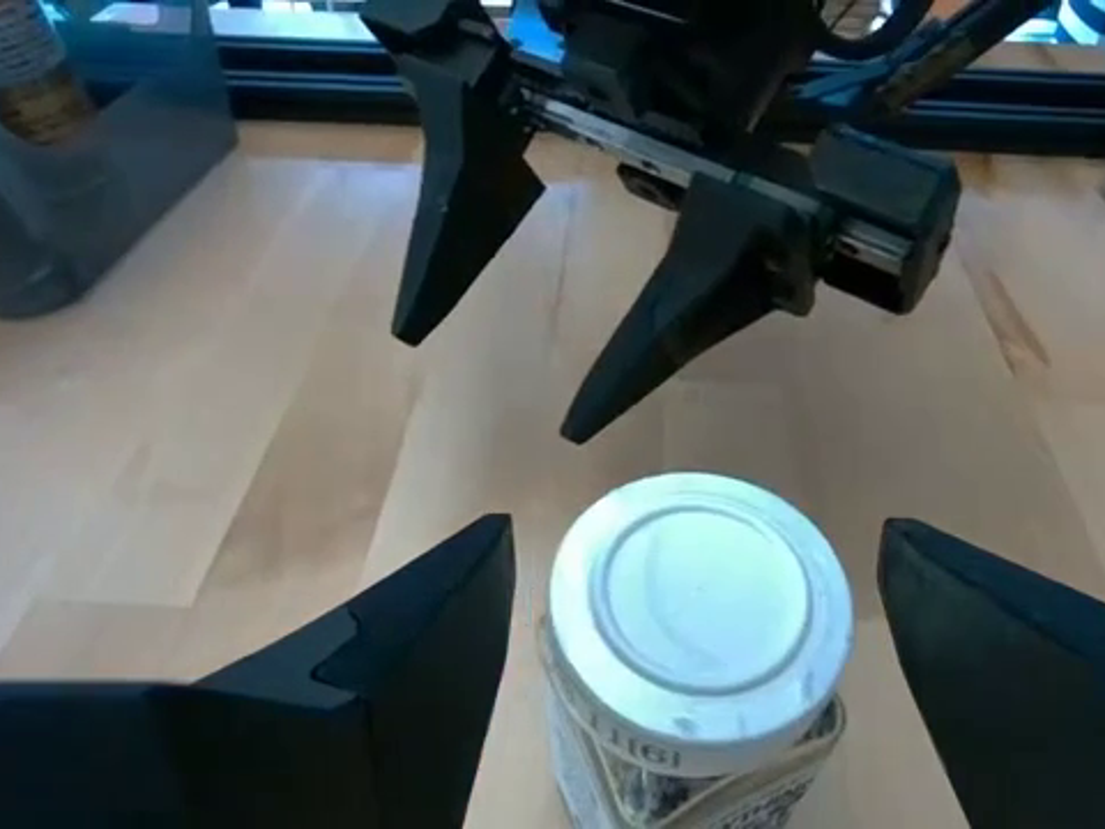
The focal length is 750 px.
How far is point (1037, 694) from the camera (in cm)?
7.1
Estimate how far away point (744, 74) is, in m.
0.199
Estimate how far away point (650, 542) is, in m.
0.114
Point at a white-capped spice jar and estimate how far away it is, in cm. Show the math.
Position in the image: (694, 645)
Opposite edges: (542, 650), (850, 650)
Span in pixels = 850 − 542 = 308 px
Real span ≈ 4.4 cm
Distance from the camera = focal length × real span ÷ span in pixels = 750 × 4.4 ÷ 308 = 10.7 cm
